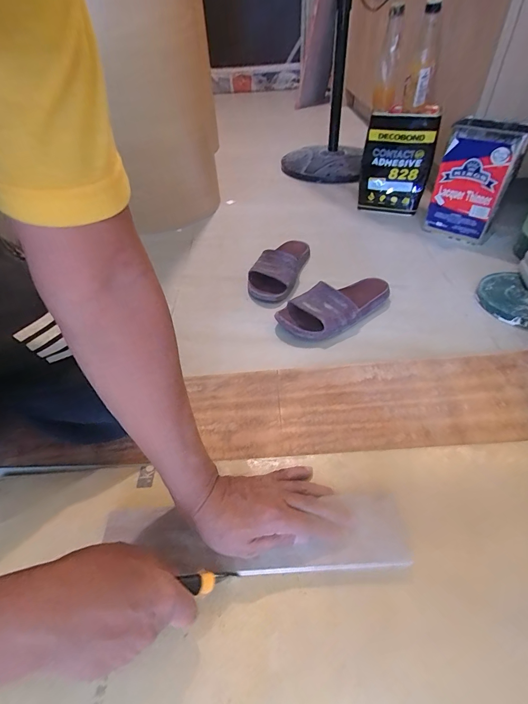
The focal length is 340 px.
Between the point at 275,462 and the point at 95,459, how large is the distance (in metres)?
0.250

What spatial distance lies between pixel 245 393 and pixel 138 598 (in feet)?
1.000

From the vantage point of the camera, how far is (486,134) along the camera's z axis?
70.7 centimetres

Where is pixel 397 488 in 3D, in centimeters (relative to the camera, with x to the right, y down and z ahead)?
(15.5, 15.9, 39.8)

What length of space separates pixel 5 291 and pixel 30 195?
0.795 ft

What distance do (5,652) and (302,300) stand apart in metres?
0.565

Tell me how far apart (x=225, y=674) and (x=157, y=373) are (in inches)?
10.59

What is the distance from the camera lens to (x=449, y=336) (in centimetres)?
63.2

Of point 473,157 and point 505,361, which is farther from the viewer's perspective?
point 473,157

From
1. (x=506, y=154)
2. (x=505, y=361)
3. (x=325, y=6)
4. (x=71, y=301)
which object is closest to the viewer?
(x=71, y=301)

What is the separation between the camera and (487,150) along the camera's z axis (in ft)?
2.381

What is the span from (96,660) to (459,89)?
1151mm

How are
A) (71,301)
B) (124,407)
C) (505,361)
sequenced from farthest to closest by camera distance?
(505,361)
(124,407)
(71,301)

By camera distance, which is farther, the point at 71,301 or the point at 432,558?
the point at 432,558

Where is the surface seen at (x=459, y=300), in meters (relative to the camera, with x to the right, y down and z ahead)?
(0.398, -0.105, 0.700)

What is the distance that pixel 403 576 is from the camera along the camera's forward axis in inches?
13.29

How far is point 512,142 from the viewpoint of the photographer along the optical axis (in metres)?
0.692

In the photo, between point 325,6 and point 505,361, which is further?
point 325,6

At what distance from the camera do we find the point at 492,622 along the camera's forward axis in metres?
0.319

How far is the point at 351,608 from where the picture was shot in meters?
0.325

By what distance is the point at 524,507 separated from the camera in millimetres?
378

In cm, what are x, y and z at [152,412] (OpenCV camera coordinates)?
(-9.5, 5.1, 29.1)

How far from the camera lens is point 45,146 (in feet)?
0.609
